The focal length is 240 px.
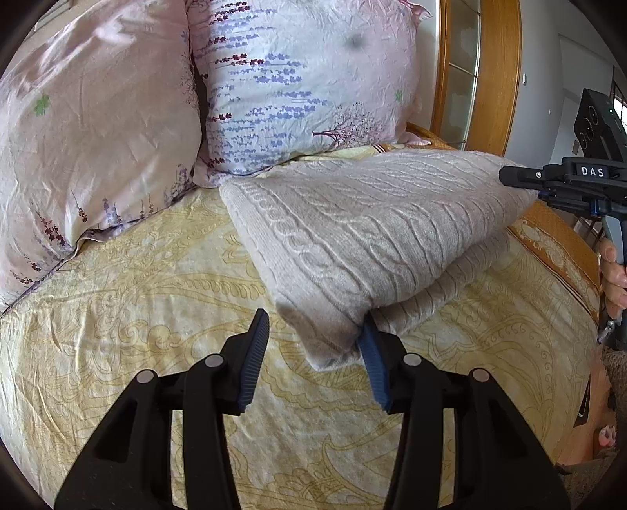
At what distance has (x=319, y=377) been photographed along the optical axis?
0.13m

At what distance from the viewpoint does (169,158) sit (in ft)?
0.79

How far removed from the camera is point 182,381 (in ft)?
0.23

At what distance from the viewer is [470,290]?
0.18 m

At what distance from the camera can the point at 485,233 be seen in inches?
5.22

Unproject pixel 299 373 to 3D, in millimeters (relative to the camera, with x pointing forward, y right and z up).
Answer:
(134, -8, -72)

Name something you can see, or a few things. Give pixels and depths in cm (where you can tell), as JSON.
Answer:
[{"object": "grey cable-knit sweater", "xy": [372, 235]}, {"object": "yellow bedspread", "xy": [137, 314], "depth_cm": 15.6}]

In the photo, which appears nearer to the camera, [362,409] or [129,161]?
[362,409]

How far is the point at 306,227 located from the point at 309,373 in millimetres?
87

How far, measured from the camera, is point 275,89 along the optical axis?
266mm

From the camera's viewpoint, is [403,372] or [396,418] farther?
[396,418]

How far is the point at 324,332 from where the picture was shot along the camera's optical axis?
10.4cm

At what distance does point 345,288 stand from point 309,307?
1.8 centimetres

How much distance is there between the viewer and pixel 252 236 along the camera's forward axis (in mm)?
148

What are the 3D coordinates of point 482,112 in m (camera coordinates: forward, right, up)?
(1.037, 1.092, 0.920)

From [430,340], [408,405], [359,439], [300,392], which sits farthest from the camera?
[430,340]

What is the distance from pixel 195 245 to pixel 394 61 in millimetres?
411

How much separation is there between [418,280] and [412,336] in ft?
0.18
